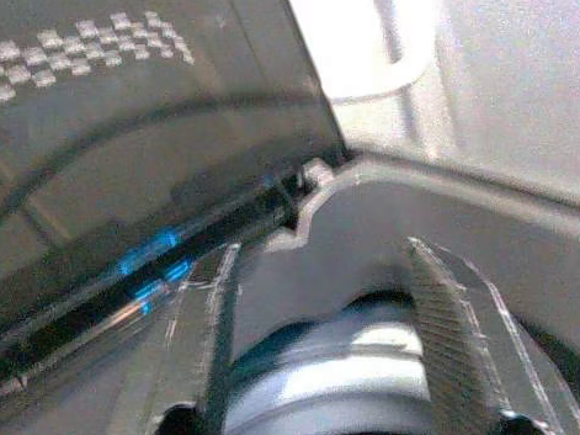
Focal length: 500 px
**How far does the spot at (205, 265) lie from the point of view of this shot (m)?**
Close to 0.094 m.

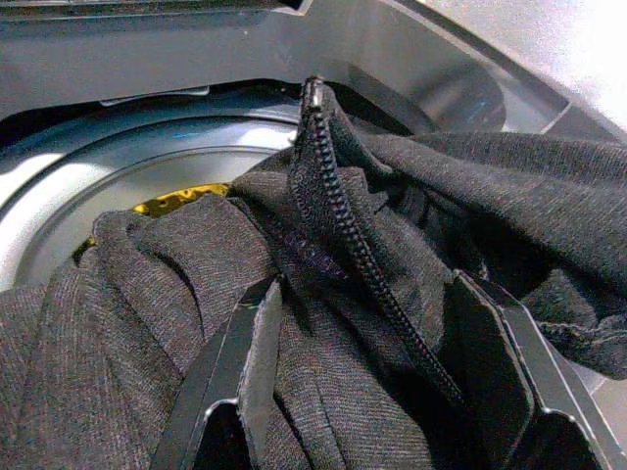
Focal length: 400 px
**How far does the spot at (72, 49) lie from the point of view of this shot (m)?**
Close to 0.293 m.

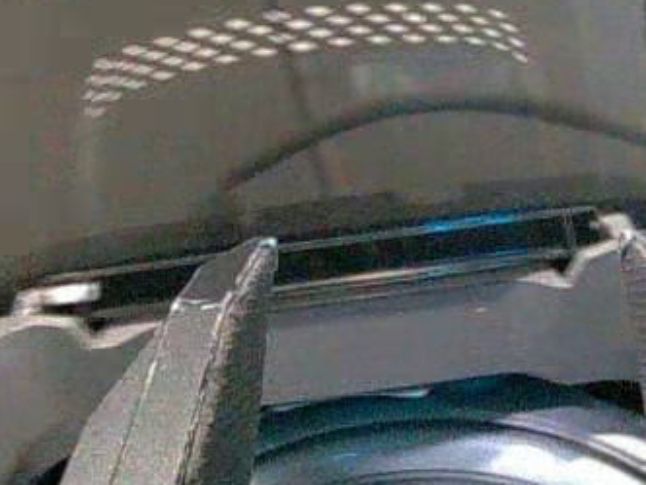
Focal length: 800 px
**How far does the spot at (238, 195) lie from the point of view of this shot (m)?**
Close to 0.451 m.

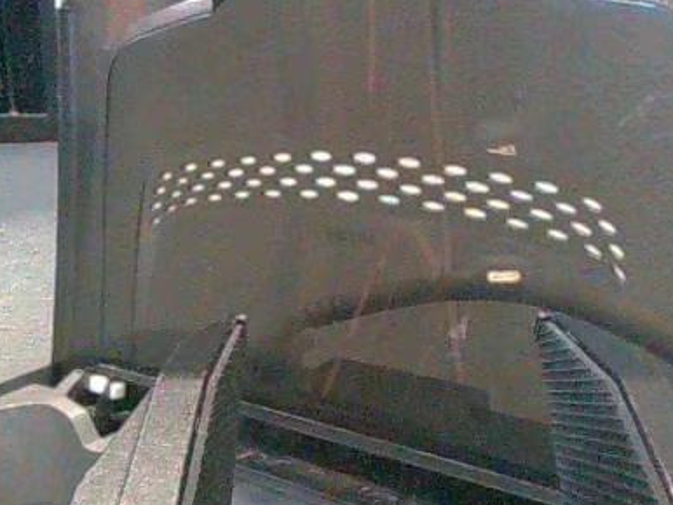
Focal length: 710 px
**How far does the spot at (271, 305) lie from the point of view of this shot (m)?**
Close to 0.375 m.

